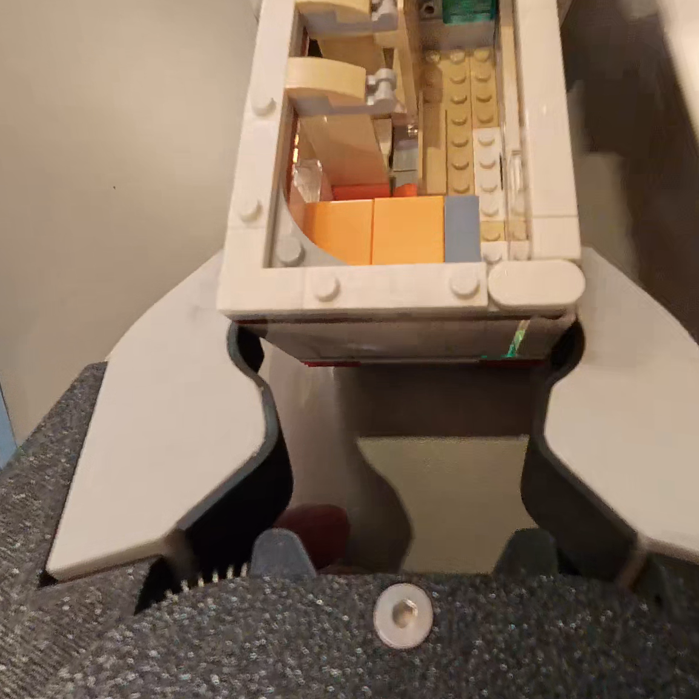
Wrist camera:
Which one is less deep in the scene, the spot at (42, 266) or the spot at (473, 239)?
the spot at (473, 239)
Give the 3D distance separating the spot at (470, 288) and the spot at (139, 183). Answer in centimeters.
~16.7 cm
Work out how far the spot at (393, 342) is from the camera's viewpoint. Answer in centimeters.
~10.4 cm
Does the spot at (531, 168) appear deeper in the image than the spot at (139, 183)?
no
